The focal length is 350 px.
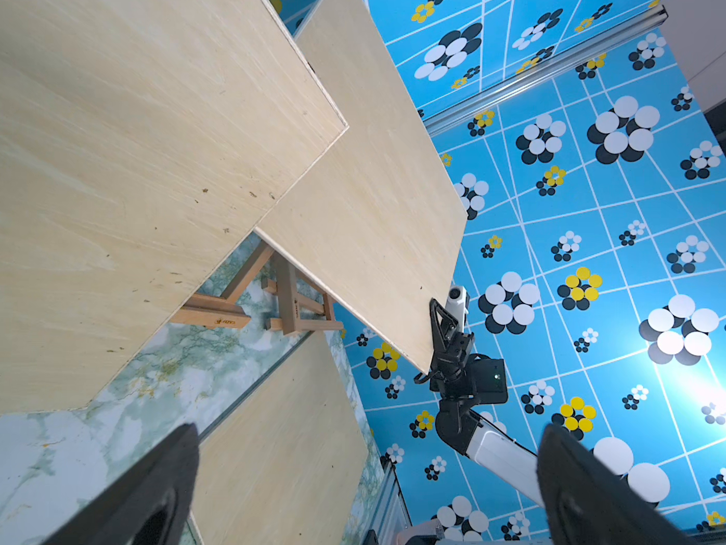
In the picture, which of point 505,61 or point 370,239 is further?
point 505,61

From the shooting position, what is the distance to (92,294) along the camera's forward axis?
0.721ft

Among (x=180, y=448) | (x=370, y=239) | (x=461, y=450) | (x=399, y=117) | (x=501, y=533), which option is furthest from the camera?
(x=501, y=533)

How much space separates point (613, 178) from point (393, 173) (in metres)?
0.605

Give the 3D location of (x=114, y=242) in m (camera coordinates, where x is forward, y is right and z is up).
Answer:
(0.204, -0.146, 0.017)

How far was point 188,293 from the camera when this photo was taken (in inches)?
10.70

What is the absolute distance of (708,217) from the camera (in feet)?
2.351

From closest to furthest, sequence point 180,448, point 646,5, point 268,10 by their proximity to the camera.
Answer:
point 180,448 < point 268,10 < point 646,5

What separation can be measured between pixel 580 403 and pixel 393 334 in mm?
593

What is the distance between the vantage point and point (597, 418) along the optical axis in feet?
2.647

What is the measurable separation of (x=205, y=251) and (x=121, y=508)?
0.203 metres

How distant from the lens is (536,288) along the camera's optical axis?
830mm

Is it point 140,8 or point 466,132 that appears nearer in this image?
point 140,8

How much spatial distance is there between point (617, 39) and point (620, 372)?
0.679 metres

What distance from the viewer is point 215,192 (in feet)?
0.732

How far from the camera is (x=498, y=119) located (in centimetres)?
83.5

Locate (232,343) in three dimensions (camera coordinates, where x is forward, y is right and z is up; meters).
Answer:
(0.551, -0.202, -0.101)

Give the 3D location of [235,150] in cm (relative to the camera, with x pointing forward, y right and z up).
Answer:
(21.1, -7.8, 7.1)

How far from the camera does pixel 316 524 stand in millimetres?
602

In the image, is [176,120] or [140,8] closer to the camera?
[140,8]

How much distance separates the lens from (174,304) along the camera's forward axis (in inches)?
10.68

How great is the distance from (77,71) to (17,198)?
2.54 inches

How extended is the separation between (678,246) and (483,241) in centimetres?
38.8
